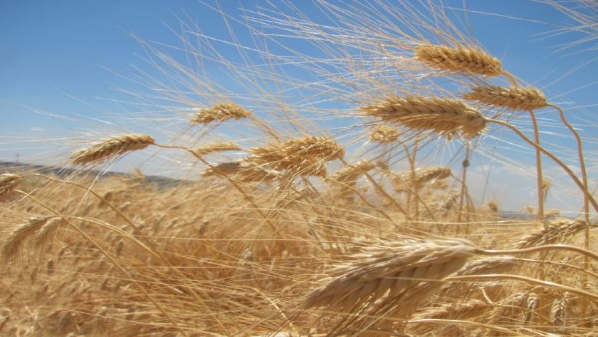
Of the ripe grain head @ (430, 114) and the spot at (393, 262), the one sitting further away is the ripe grain head @ (430, 114).
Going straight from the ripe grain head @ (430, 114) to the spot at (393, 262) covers 11.1 cm.
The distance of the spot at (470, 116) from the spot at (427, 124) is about 2.2 cm.
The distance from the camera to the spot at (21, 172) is 45.1 cm.
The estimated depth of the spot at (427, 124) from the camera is 31.6 cm.
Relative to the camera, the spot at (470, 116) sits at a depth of 31.1 cm.
